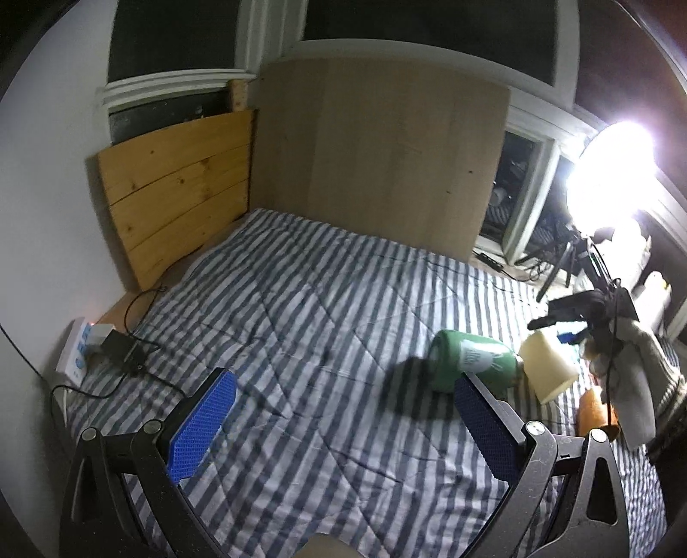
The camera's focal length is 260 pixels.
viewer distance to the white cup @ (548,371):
0.270 m
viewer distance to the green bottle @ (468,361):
0.264 m
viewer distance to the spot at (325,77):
0.433 m
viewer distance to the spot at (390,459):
0.236 m
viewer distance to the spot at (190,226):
0.471 m
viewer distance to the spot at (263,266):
0.457 m
